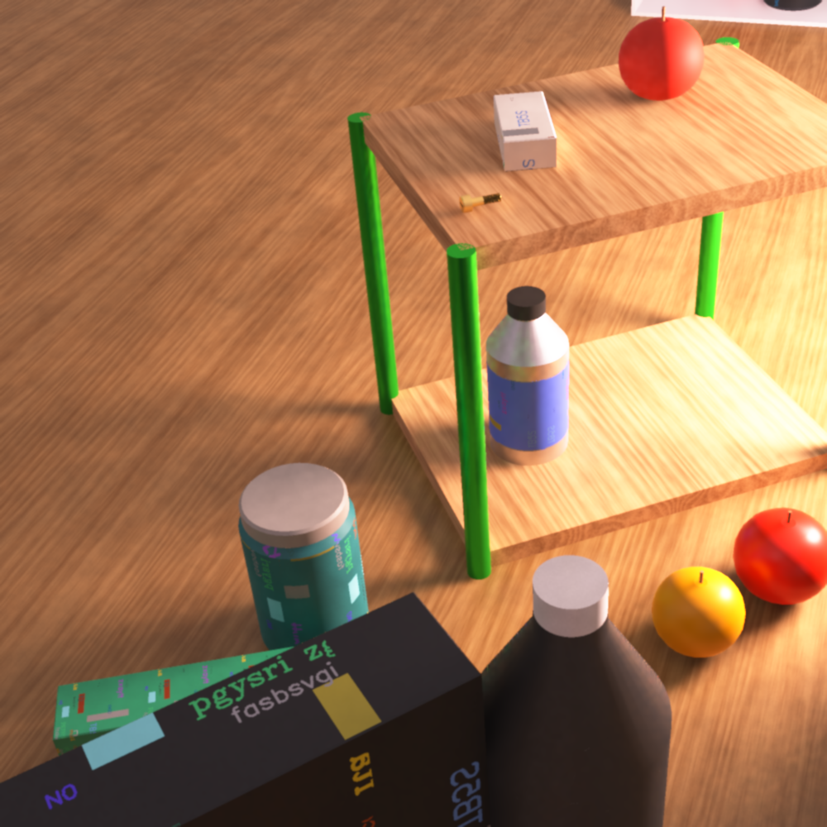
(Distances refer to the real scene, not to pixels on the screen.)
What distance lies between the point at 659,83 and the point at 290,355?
1.500ft

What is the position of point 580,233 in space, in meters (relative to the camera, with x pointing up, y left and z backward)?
(0.115, -0.107, -0.787)

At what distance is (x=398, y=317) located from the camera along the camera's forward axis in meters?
1.224

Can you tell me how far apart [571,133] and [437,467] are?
11.46 inches

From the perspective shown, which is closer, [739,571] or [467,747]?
[467,747]

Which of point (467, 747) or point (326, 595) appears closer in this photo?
point (467, 747)

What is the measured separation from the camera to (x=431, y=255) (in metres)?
1.316

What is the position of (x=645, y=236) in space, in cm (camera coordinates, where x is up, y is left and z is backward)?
(19.0, -24.9, -131.6)

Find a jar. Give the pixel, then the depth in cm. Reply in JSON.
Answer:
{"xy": [301, 553], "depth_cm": 80.3}

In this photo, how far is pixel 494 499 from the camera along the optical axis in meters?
0.972

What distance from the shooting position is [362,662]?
1.620 ft

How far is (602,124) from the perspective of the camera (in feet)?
2.935

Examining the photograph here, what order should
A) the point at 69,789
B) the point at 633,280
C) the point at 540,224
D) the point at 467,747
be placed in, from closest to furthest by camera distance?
the point at 69,789, the point at 467,747, the point at 540,224, the point at 633,280

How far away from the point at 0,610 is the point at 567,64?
44.42 inches

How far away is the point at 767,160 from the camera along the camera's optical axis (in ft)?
2.725

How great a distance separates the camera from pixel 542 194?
815 millimetres

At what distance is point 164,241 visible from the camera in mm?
1384

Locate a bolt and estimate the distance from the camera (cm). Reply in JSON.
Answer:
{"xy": [477, 201], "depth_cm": 79.9}

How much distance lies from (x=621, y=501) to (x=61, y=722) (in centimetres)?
44.3
